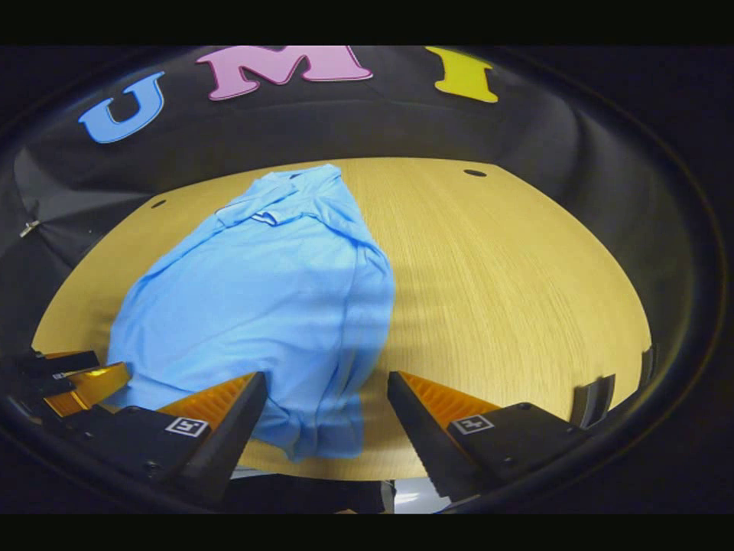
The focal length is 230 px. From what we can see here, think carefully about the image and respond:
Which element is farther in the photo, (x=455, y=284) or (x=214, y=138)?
(x=214, y=138)

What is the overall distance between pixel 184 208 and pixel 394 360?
24.01 inches

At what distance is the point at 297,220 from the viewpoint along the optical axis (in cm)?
31.8

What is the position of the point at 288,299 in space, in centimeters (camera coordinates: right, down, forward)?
(-7.5, 2.6, 21.3)

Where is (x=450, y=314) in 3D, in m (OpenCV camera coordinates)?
(0.081, 0.039, 0.206)

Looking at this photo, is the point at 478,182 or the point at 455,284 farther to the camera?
the point at 478,182

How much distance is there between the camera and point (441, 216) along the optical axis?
1.093ft

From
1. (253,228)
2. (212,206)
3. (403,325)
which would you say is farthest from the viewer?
(212,206)

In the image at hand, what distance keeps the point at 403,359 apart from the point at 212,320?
18.6 centimetres

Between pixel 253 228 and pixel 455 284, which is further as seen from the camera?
pixel 253 228

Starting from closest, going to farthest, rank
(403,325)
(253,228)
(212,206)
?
(403,325), (253,228), (212,206)

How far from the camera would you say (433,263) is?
256mm

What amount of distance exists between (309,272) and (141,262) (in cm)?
37.5

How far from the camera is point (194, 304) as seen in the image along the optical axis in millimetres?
201

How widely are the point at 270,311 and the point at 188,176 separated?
74.2 cm

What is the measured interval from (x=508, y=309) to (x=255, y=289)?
0.894ft

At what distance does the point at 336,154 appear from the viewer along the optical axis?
0.58m

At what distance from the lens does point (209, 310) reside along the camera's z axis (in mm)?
197

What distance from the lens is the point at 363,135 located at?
0.52 metres

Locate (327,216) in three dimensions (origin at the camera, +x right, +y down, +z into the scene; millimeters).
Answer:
(-53, -96, 320)

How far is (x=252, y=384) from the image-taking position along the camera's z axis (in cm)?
11.3

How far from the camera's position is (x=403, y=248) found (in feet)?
0.90

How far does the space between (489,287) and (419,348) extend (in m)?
0.12
